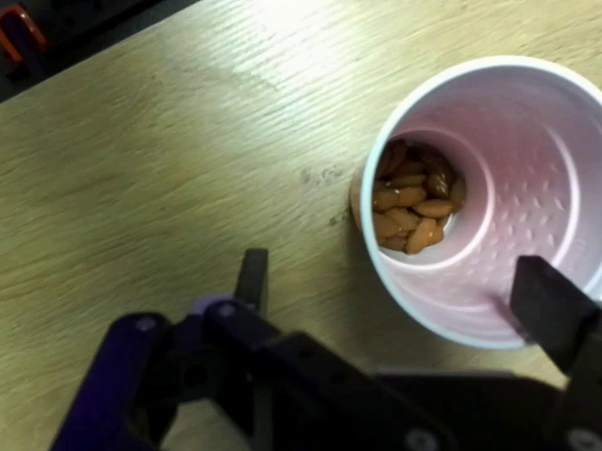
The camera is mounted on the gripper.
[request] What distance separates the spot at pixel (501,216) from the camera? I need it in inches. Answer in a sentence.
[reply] The range from the camera to the spot at pixel (501,216) is 9.1 inches.
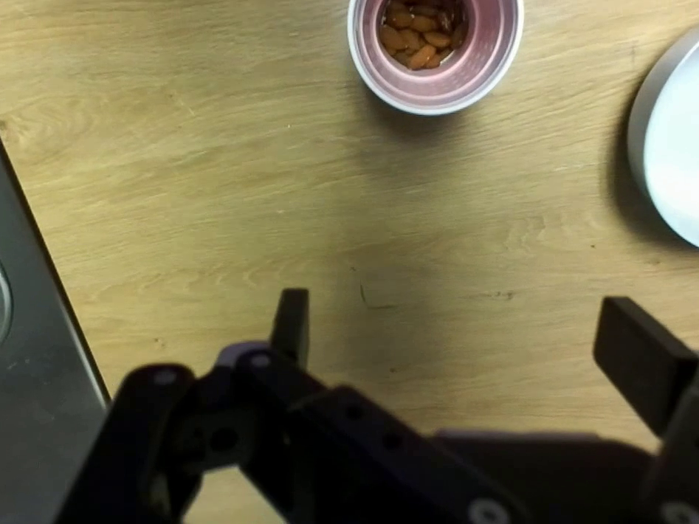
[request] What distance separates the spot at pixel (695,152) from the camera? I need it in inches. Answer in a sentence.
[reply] The range from the camera to the spot at pixel (695,152) is 16.8 inches.
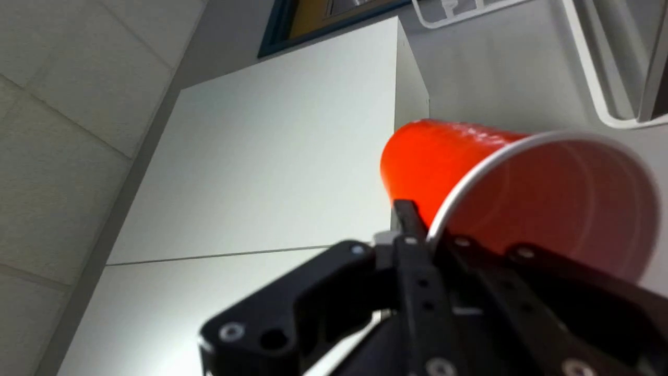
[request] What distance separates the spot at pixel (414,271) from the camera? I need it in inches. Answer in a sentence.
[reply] The range from the camera to the spot at pixel (414,271) is 4.1 inches.
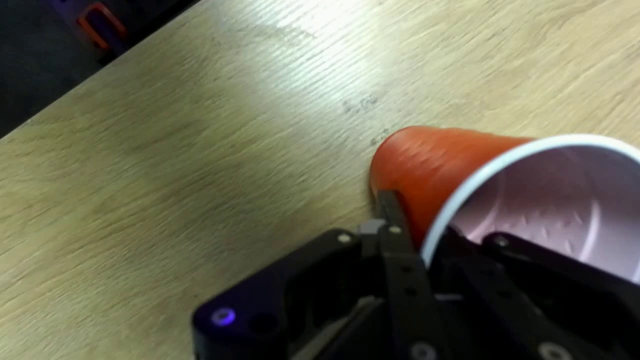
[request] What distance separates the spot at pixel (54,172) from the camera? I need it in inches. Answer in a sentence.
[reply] The range from the camera to the spot at pixel (54,172) is 9.8 inches.
